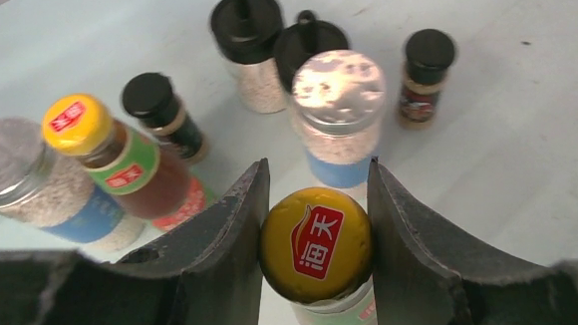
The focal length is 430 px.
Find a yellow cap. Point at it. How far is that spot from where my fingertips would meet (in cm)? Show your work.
Where the fingertips would meet: pixel (318, 171), depth ~ 14.9 cm
Yellow cap: pixel (315, 256), depth ~ 11.6 cm
Ahead = object depth - fingertip depth = 11.6 - 14.9 = -3.3 cm
Right of the fingertips ~ -0.1 cm
Down from the fingertips ~ 1.9 cm
Straight-line distance = sqrt(ahead**2 + right**2 + down**2) = sqrt((-3.3)**2 + (-0.1)**2 + 1.9**2) = 3.8 cm
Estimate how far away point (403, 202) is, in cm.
10.4
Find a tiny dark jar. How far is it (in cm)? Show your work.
Position in the image: (430, 47)
Opposite edges: (403, 76), (443, 81)
Span in the image = sqrt((443 - 403)**2 + (81 - 76)**2) = 40 px
Real span ~ 3.2 cm
Depth = focal length * real span / span in the image = 430 * 3.2 / 40 = 34.4 cm
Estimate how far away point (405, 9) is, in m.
0.485
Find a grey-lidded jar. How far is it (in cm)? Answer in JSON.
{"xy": [13, 176], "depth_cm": 25.5}
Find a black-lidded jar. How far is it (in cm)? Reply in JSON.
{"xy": [150, 102], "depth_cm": 32.5}
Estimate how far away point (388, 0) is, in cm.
49.3
